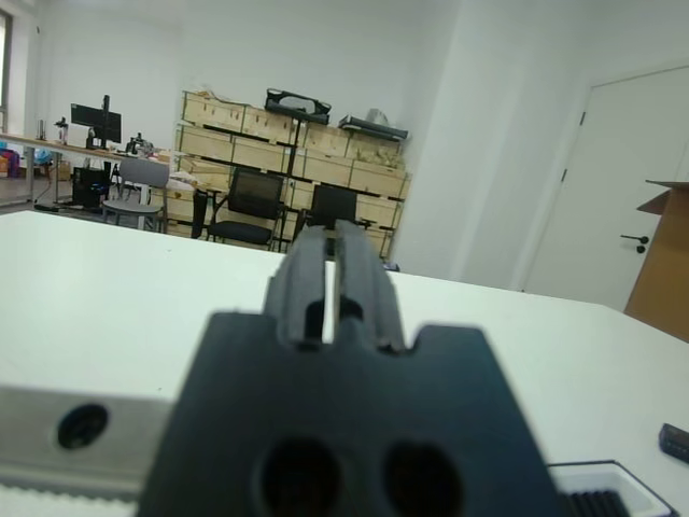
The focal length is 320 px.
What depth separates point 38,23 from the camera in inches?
116.94

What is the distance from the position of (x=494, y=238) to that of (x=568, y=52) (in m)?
1.561

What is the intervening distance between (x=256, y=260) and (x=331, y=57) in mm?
3030

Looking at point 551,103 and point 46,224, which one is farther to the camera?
point 551,103

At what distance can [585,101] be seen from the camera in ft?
7.939

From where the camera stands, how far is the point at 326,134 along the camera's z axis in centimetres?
268.9

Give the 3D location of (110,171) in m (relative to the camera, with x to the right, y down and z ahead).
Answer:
(-1.848, -0.752, 2.673)

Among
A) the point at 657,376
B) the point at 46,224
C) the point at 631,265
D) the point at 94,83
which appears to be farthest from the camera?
the point at 94,83

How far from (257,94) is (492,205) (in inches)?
93.86

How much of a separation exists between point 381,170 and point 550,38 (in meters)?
1.639

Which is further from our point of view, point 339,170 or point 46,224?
point 339,170

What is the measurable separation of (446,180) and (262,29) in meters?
2.190

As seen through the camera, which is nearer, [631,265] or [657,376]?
[657,376]

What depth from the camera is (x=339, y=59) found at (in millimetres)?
3002

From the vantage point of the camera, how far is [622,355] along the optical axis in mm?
502

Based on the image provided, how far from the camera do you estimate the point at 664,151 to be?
5.971ft

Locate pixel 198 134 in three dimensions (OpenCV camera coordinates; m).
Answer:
(-1.059, -1.031, 2.582)

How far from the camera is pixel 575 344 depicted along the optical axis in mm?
518

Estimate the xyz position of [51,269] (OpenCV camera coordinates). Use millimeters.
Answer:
(-366, 12, 413)

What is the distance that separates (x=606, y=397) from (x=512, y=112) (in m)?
2.823

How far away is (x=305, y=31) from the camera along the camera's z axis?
294.0cm

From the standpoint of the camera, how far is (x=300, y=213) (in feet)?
8.320

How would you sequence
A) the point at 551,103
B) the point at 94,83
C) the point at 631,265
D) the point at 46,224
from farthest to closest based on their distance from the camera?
the point at 94,83 → the point at 551,103 → the point at 631,265 → the point at 46,224
